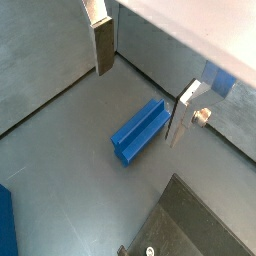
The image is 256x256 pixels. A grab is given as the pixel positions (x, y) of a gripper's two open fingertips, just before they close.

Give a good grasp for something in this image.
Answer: [[122, 117], [154, 163]]

